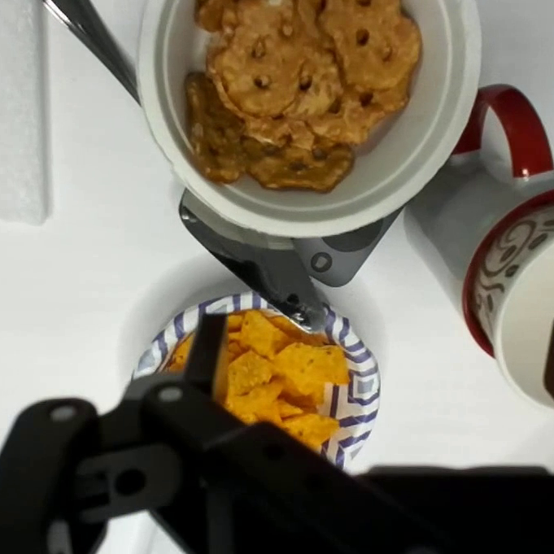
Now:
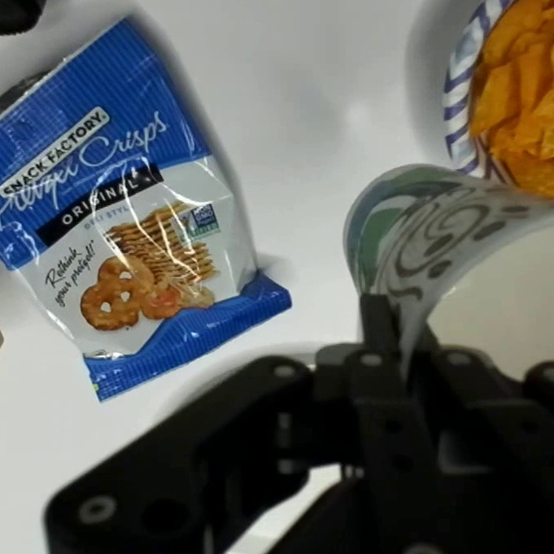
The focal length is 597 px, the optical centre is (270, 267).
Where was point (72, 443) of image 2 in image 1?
out of view
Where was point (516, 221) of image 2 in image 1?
out of view
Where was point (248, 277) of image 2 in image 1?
out of view
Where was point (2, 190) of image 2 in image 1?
out of view
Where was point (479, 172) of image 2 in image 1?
hidden
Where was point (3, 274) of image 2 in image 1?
out of view
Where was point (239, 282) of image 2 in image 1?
out of view
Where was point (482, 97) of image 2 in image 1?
hidden
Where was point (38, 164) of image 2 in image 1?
out of view
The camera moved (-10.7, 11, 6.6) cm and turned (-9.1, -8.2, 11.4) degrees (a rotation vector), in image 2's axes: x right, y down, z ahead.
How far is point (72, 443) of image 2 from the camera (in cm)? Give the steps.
In image 1: out of view, so can't triangulate
Estimated depth ~ 43.9 cm
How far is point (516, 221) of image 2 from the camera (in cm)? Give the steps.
In image 1: out of view, so can't triangulate
Estimated depth ~ 13.9 cm
